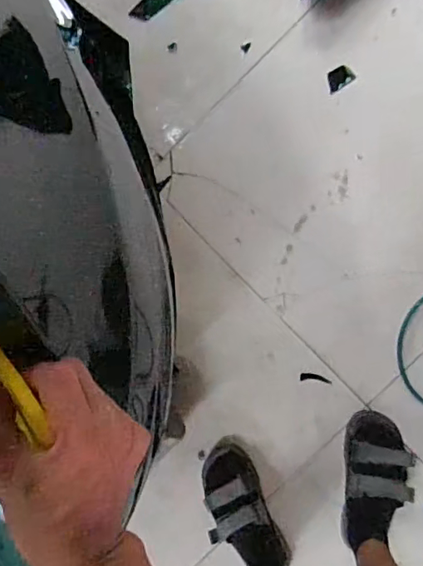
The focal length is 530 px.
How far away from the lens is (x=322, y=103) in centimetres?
97.7

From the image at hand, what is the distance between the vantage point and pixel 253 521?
966 mm

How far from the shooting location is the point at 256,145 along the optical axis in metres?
0.99

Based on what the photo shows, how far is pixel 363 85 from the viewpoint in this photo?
967 mm

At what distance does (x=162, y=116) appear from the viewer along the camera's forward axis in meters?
1.00

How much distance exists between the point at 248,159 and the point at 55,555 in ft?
2.69

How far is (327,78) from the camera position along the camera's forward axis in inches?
38.18

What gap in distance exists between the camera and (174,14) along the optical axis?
0.98 meters

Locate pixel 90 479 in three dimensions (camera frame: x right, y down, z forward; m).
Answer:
(-0.060, 0.097, 0.271)

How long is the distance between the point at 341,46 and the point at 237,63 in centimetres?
19.2

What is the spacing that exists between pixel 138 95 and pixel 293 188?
1.117 feet

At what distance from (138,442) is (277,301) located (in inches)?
28.35

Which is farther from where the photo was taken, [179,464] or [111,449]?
[179,464]

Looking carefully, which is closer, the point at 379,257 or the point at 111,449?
the point at 111,449

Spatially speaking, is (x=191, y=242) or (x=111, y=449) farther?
(x=191, y=242)

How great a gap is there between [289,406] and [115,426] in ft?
2.55

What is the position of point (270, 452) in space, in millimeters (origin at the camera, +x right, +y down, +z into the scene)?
(111, 318, 1023)

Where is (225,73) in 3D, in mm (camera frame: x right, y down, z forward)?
(27, -392, 986)

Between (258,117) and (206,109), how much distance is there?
3.88 inches

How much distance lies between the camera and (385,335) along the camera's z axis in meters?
0.98

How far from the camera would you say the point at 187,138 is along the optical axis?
3.282 feet
